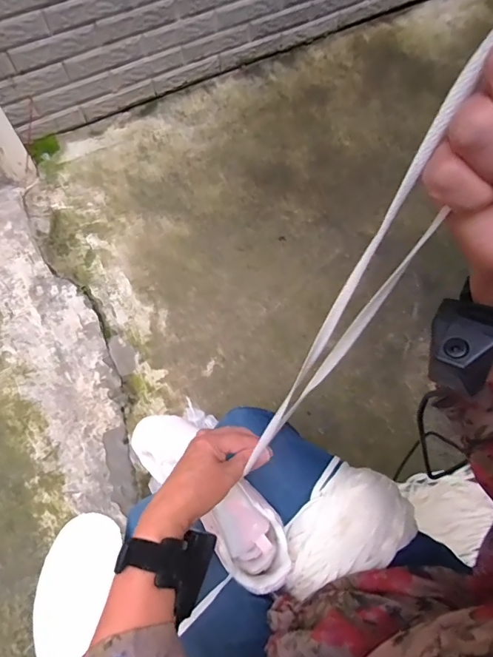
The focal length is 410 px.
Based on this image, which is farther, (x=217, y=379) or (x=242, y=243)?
(x=242, y=243)

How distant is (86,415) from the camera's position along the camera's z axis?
1.006 m

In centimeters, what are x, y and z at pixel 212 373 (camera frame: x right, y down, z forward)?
(-8.8, 11.4, 105.5)

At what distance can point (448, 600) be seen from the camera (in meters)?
0.391

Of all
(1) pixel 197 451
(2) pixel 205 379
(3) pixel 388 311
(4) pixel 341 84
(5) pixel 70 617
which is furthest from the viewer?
(4) pixel 341 84

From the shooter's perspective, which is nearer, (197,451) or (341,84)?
(197,451)

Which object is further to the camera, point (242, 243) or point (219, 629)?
point (242, 243)

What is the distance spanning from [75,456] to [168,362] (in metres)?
0.307

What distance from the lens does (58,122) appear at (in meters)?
1.336

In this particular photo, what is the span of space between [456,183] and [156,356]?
0.975 m

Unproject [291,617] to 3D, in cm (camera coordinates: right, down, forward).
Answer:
(4.9, 31.6, 45.0)

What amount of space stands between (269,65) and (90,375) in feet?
4.311

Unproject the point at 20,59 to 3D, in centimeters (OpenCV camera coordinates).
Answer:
(-63.4, -75.5, 115.7)

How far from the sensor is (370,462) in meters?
1.008

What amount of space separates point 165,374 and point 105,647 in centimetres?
78.0

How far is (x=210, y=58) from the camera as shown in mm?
1433

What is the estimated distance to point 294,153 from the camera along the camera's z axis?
1.438m

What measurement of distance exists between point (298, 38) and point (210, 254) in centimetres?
99.8

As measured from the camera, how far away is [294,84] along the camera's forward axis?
1443 millimetres

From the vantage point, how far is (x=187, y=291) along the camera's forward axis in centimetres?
115.6

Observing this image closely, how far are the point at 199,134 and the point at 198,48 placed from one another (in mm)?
286

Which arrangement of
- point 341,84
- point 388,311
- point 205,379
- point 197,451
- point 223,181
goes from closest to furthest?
point 197,451
point 205,379
point 388,311
point 223,181
point 341,84

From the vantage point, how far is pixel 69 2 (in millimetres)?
1100
